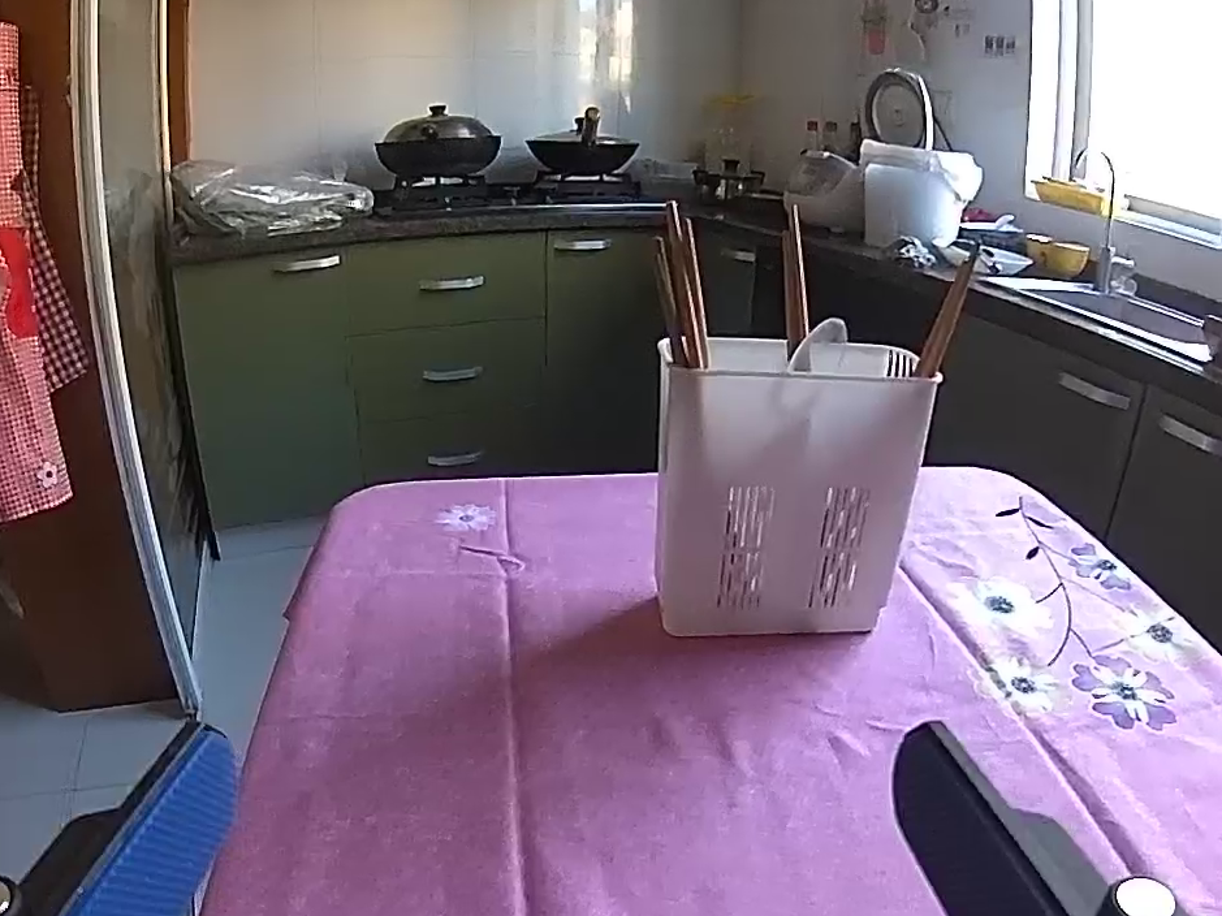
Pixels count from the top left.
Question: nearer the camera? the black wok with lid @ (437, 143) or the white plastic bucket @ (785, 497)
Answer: The white plastic bucket

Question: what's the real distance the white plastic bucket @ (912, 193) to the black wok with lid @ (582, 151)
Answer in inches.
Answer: 35.0 inches

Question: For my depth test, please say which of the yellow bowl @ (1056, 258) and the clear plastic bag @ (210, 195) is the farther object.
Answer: The clear plastic bag

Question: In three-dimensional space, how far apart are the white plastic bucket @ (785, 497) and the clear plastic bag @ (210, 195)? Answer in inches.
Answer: 64.9 inches

